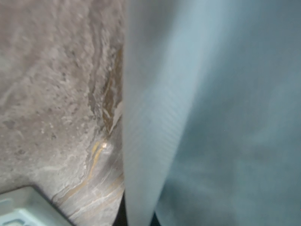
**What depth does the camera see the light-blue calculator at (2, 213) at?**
2.8in

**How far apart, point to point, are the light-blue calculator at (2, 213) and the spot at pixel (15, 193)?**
0.4in

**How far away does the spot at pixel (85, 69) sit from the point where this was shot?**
2.4in

